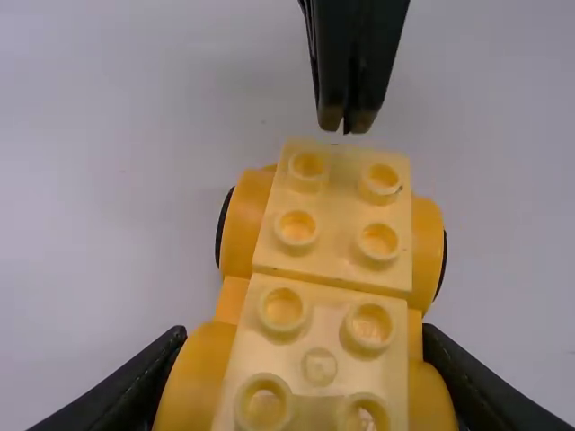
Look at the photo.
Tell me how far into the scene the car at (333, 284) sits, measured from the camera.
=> That's 7.0 cm.
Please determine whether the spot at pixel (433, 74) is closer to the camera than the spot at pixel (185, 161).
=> No.
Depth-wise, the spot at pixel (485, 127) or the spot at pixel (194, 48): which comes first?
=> The spot at pixel (485, 127), it seems.
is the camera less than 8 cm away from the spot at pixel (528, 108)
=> No.
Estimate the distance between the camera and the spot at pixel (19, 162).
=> I'd estimate 14.8 cm.
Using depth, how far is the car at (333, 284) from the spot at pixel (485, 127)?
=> They're about 13.0 cm apart.
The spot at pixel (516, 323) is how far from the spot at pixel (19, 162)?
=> Looks like 19.9 cm.
